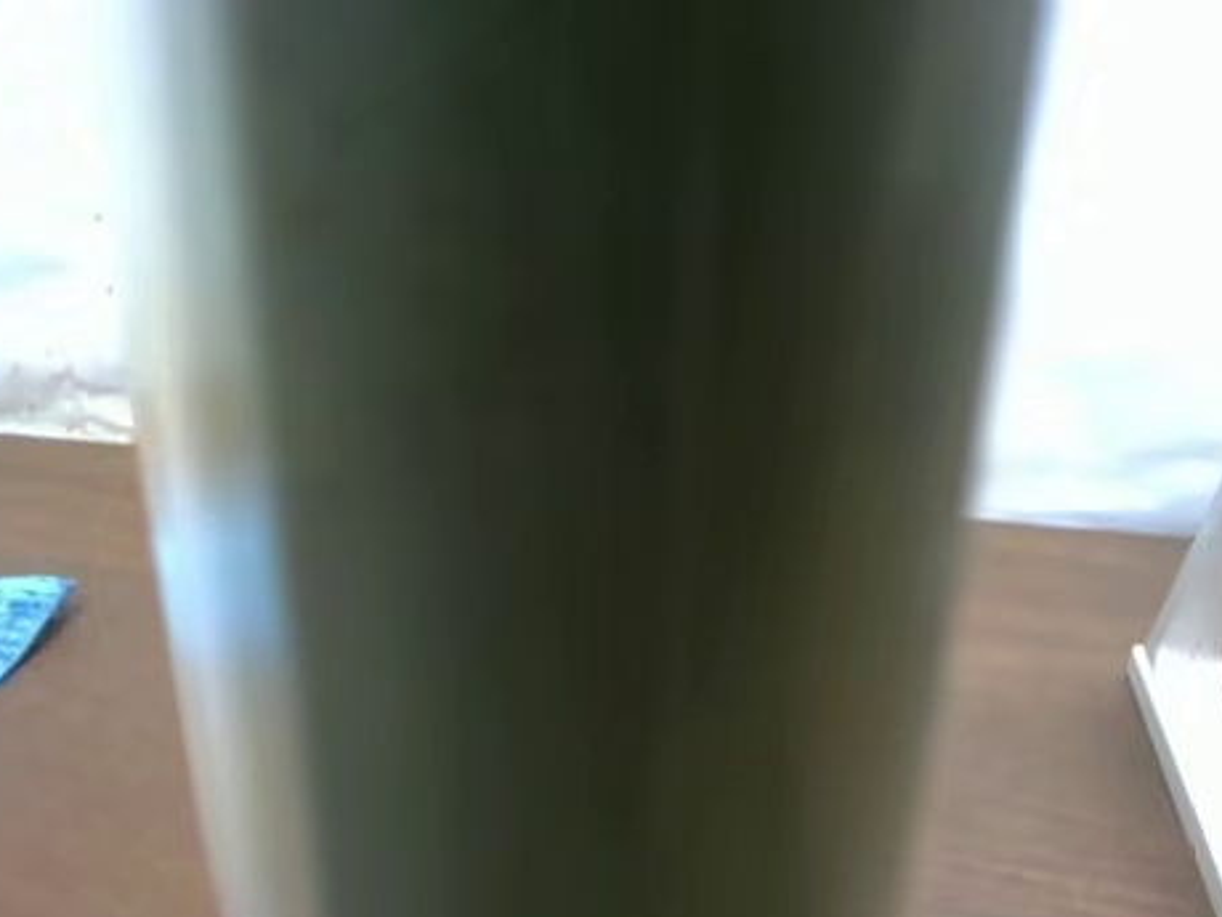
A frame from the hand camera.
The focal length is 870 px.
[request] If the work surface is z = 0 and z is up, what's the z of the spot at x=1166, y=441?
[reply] 5.0 cm
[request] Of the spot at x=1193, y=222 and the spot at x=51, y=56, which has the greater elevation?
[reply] the spot at x=51, y=56
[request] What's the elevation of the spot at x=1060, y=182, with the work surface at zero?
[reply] 17.3 cm
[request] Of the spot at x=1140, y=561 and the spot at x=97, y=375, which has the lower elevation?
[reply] the spot at x=1140, y=561
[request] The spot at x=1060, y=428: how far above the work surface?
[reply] 5.4 cm
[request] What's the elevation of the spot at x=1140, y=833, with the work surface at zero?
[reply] 0.0 cm
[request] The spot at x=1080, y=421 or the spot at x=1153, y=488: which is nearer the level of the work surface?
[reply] the spot at x=1153, y=488
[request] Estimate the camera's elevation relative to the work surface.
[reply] 23.8 cm
